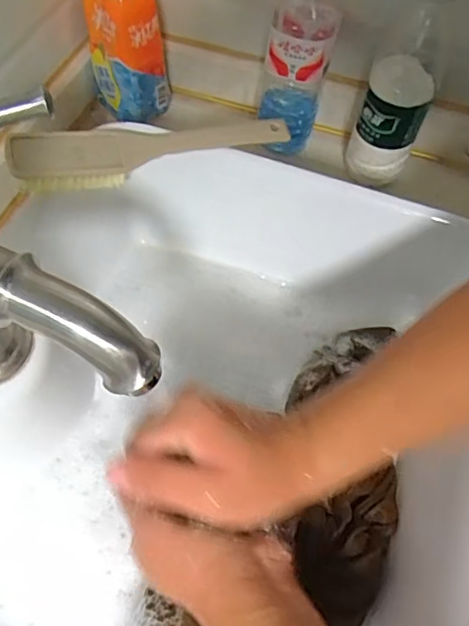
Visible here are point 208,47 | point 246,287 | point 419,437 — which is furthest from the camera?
point 208,47

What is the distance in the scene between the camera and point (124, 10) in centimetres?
49.3

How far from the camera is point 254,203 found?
0.464 meters

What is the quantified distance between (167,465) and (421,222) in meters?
0.289

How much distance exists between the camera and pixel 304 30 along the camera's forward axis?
537 millimetres

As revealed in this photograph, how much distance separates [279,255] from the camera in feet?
1.583

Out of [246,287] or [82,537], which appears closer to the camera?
[82,537]

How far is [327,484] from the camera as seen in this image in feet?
0.937

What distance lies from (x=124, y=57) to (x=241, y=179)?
20.4 cm

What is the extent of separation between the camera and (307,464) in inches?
11.09

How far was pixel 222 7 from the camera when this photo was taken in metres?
0.570

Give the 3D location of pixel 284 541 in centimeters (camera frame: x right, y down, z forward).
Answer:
(2.6, 12.2, 29.8)

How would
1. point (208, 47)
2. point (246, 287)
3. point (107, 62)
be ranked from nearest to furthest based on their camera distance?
point (246, 287), point (107, 62), point (208, 47)

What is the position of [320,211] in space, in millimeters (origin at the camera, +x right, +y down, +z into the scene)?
(72, -85, 450)

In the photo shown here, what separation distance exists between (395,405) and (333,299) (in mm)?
200

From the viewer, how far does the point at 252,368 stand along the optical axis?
0.457 m

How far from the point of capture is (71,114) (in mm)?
601

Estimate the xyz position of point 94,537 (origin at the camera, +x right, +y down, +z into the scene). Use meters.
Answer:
(-0.100, 0.159, 0.386)

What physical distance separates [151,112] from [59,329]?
44.7cm

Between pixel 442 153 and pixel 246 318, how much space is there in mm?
338

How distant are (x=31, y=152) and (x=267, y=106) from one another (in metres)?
0.287

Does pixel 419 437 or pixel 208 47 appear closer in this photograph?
pixel 419 437

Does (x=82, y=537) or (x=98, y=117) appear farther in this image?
(x=98, y=117)
